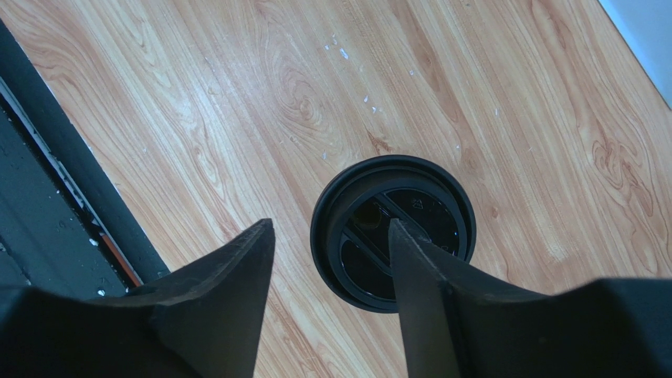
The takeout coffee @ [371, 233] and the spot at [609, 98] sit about 24.3cm from each other.
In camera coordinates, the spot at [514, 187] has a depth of 27.7cm.
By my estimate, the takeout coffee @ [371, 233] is 17.0cm from the camera.
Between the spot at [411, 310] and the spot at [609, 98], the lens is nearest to the spot at [411, 310].
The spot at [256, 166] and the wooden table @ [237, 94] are 5.7cm apart.
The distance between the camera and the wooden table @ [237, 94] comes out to 26.2cm.
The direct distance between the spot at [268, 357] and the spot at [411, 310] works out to 23.6cm.
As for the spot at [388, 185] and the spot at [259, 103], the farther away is the spot at [259, 103].
